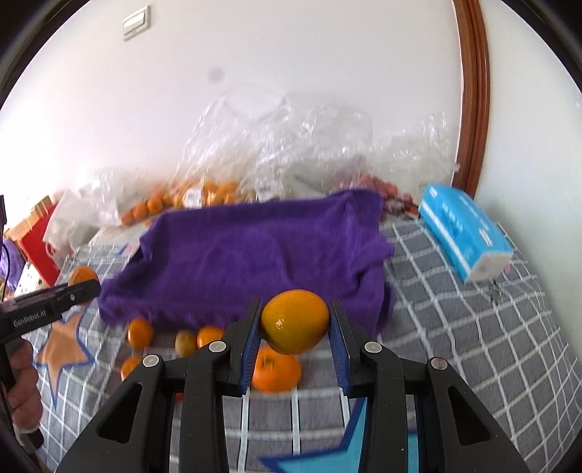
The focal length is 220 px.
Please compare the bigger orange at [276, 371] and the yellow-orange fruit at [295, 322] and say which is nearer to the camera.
yellow-orange fruit

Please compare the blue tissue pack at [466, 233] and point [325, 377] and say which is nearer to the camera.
point [325, 377]

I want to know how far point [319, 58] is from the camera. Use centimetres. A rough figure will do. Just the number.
33

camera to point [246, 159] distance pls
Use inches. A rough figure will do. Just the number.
16

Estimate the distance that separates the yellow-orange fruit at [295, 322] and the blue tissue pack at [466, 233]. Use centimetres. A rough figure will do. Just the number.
25

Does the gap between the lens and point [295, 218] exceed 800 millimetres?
no

